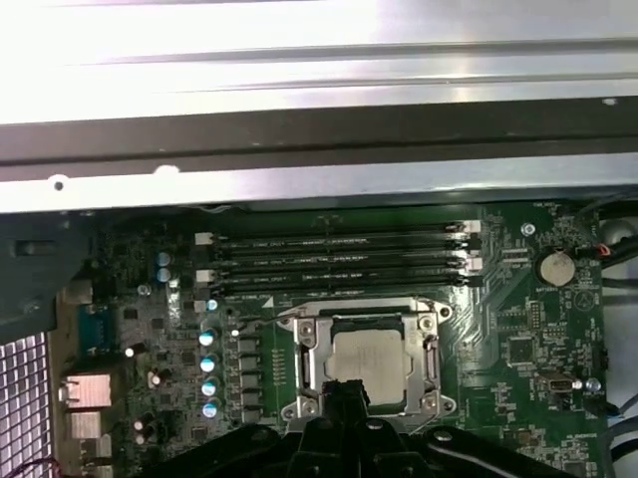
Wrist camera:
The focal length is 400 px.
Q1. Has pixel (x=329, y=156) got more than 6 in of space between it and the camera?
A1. nope

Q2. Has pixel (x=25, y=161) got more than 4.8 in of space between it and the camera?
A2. nope

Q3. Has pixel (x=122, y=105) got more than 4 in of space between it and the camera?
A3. yep

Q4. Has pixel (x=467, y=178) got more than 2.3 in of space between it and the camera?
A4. yep

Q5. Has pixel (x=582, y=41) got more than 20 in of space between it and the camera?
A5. nope

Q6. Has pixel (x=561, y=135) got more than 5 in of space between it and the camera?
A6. nope

